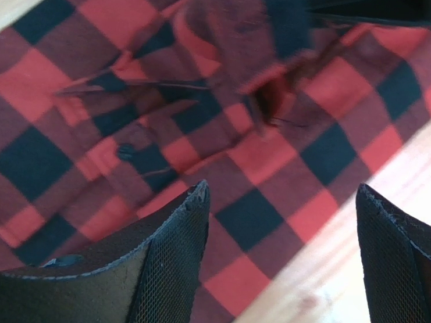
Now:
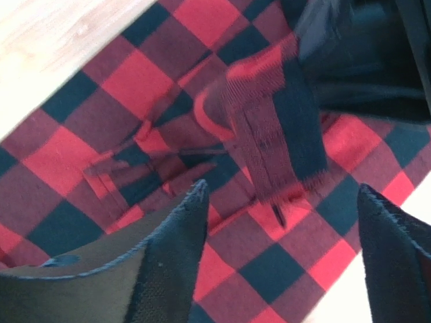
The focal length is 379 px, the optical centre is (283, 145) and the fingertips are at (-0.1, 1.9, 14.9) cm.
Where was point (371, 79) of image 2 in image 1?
out of view
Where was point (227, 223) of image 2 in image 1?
[205, 163]
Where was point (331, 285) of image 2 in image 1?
[310, 237]
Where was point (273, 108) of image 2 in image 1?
out of view
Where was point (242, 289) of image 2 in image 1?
[217, 234]
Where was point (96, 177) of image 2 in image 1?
[68, 104]
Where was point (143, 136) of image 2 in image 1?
[122, 66]
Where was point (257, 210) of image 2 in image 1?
[238, 152]
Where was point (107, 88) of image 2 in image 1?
[85, 12]
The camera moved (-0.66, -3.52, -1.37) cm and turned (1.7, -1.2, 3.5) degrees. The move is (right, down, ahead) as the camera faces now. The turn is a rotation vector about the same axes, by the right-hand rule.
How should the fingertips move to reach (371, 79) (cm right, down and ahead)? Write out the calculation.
Same point in image 1: out of view, so can't triangulate
Depth ≈ 14.5 cm
Right of the camera = (x - centre x) * depth / focal length = (371 - 283) * 14.5 / 379 = 3.4 cm
Down from the camera = (y - centre y) * depth / focal length = (79 - 145) * 14.5 / 379 = -2.5 cm
From the fingertips = (right, down, depth) - fingertips = (3.4, -2.5, 14.5) - (-0.1, 1.9, 14.9) = (3.5, -4.4, -0.4) cm
Is that point where the fingertips would close? no
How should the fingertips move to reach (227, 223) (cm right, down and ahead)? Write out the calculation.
Same point in image 1: (205, 163)
Lens distortion: small
With the camera's turn undone = (205, 163) rotated by (-1.7, 1.2, -3.5) degrees = (215, 179)
Shift in y = 179 - 223 = -44 px
Pixels from centre = 179 - 145 = 34 px
Depth = (focal length * move down - pixels from centre * move ahead) / shift = (379 * (-3.52) - 34 * (-1.37)) / (-44) = (-1334.08 - (-46.58)) / (-44) = -1287.5 / (-44) = 29.3 cm
Right of the camera = (x - centre x) * depth / focal length = (227 - 283) * 29.3 / 379 = -4.3 cm
Down from the camera = (y - centre y) * depth / focal length = (223 - 145) * 29.3 / 379 = 6.0 cm
From the fingertips = (right, down, depth) - fingertips = (-4.3, 6.0, 29.3) - (-0.1, 1.9, 14.9) = (-4.2, 4.1, 14.4) cm
Is that point where the fingertips would close? no
